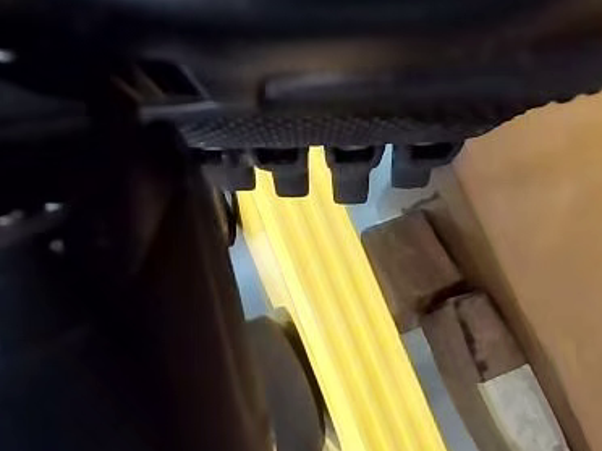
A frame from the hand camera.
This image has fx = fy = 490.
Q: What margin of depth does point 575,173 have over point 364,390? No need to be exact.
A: 271mm.
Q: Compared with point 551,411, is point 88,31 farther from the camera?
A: No.
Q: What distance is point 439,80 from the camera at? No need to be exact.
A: 57mm.
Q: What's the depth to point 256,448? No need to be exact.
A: 71mm.
